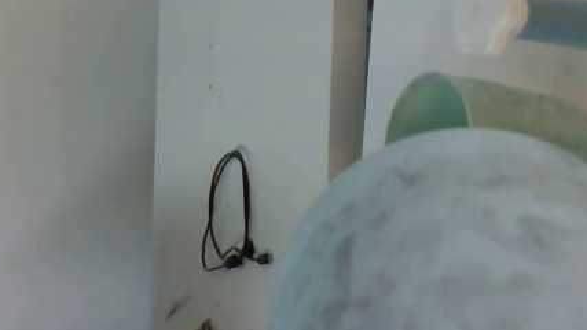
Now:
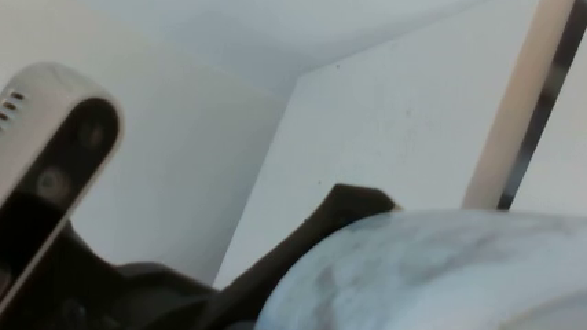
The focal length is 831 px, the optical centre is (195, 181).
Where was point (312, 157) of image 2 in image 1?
[197, 23]
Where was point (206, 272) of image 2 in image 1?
[149, 168]
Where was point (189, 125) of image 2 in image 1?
[77, 35]
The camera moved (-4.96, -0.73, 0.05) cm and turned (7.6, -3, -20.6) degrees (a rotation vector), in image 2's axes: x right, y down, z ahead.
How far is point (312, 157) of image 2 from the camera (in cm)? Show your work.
Same point in image 1: (197, 23)
Lens distortion: small
Without the rotation = (197, 23) rotated by (-7.6, 3, 20.6) degrees = (275, 151)
Parallax in x = 275 - 312 = -37 px
Pixels from centre = 275 - 195 = 80 px
Depth = (focal length × move right - pixels from centre × move ahead) / parallax = (831 × (-4.96) - 80 × 0.05) / (-37) = (-4121.76 - 4) / (-37) = -4125.76 / (-37) = 111.5 cm
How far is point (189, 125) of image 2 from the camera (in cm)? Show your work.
Same point in image 1: (77, 35)
Lens distortion: small
Without the rotation = (77, 35) rotated by (-7.6, 3, 20.6) degrees = (160, 121)
Parallax in x = 160 - 189 = -29 px
Pixels from centre = 160 - 195 = -35 px
Depth = (focal length × move right - pixels from centre × move ahead) / parallax = (831 × (-4.96) - (-35) × 0.05) / (-29) = (-4121.76 - (-1.75)) / (-29) = -4120.01 / (-29) = 142.1 cm
